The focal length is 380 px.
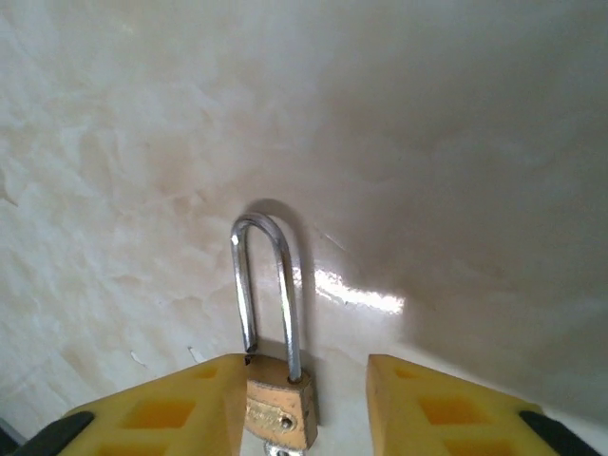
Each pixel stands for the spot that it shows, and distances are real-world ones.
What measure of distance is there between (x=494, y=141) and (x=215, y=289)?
0.101 m

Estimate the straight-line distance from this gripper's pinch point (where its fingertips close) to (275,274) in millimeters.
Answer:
34

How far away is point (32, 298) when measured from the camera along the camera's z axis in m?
0.235

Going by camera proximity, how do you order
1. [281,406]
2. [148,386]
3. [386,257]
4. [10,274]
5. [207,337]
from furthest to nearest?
1. [10,274]
2. [207,337]
3. [281,406]
4. [386,257]
5. [148,386]

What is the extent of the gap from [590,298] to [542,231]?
16mm

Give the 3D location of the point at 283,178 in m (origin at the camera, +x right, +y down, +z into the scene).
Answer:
(-0.006, -0.015, 0.103)

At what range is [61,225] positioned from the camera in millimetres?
181

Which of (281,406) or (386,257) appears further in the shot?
(281,406)

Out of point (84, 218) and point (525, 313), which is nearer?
point (525, 313)

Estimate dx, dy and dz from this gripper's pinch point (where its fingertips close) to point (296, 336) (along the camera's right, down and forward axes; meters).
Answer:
(-0.003, -0.002, 0.024)

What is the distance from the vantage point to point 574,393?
82mm

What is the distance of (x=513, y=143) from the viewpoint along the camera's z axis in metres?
0.072

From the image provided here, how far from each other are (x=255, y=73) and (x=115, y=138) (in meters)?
0.069

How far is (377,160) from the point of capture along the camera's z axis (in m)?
0.087

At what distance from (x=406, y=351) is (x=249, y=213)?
0.059 metres

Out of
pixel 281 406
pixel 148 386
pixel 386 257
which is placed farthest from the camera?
pixel 281 406

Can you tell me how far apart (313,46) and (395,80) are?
2.2cm

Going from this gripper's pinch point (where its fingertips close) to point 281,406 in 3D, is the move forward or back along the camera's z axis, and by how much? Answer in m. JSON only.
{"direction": "forward", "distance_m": 0.026}

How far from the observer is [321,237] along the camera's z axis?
4.06 inches

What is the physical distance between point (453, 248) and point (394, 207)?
0.053ft

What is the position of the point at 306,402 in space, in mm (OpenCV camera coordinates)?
(1, 54, 119)

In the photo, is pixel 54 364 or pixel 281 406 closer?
pixel 281 406

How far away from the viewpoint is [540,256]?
76 millimetres

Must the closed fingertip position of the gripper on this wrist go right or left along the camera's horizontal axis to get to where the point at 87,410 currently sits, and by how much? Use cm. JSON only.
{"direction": "left", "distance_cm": 3.9}

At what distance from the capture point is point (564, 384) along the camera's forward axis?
8.2 cm

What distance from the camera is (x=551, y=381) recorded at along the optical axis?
83mm

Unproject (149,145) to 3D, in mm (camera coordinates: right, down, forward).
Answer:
(-53, -30, 127)
